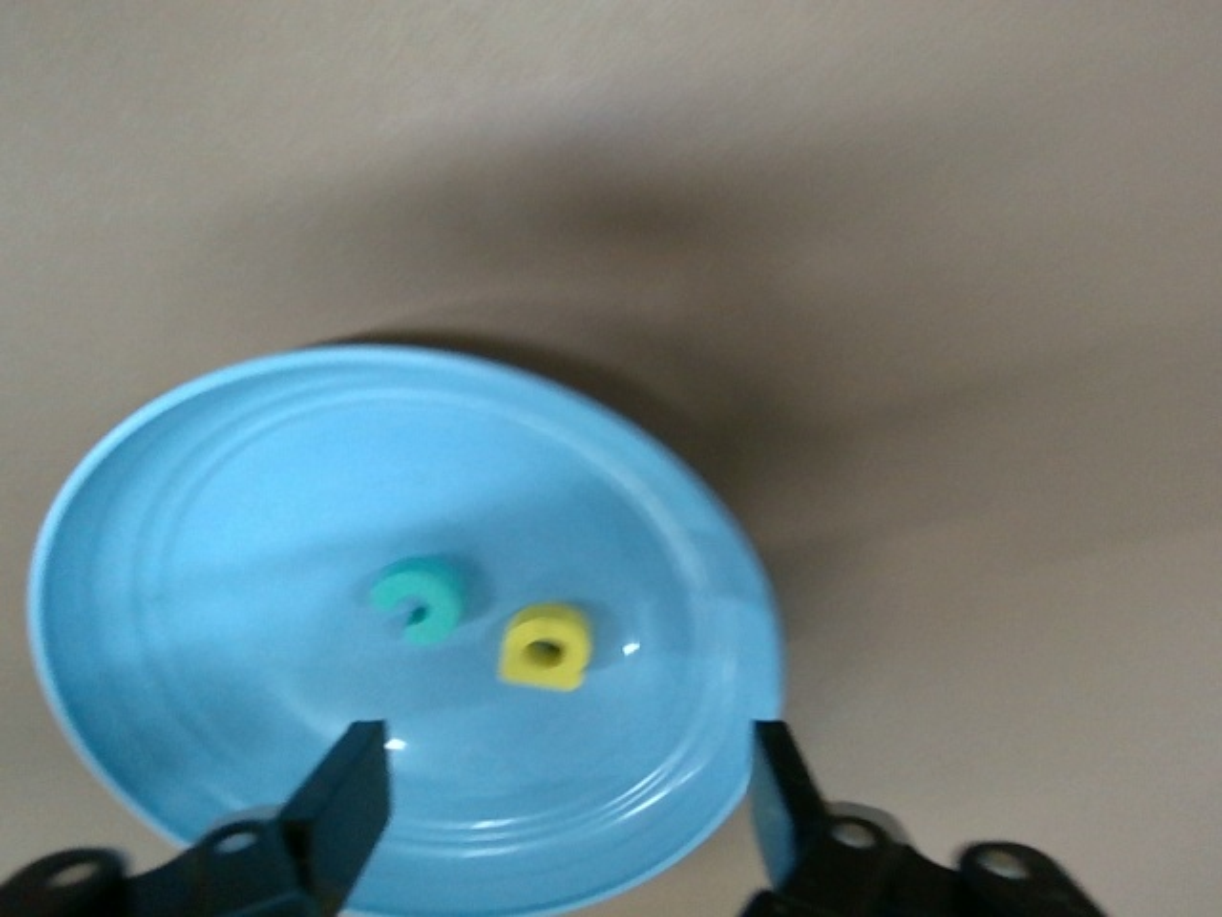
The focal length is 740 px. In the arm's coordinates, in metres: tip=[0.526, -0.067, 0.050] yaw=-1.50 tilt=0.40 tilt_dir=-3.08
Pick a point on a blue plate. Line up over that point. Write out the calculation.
Blue plate: pixel (230, 495)
Where the gripper would land: (579, 604)
Gap right in the picture ≈ -0.090 m
Gap up in the picture ≈ 0.037 m
Picture right, in the arm's axes = (cos(yaw), sin(yaw)) = (cos(-1.50), sin(-1.50)) = (0.071, -0.997)
Picture up, in the arm's axes = (-sin(yaw), cos(yaw)) = (0.997, 0.071)
Move = gap right × picture right + gap up × picture up = -0.090 × (0.071, -0.997) + 0.037 × (0.997, 0.071) = (0.030, 0.092) m
New position = tip + move = (0.526, -0.067) + (0.030, 0.092) = (0.556, 0.025) m
Length of the move = √(0.030² + 0.092²) = 0.097 m
Lined up to begin with (within 0.02 m)? 0.097 ≥ 0.02, so no
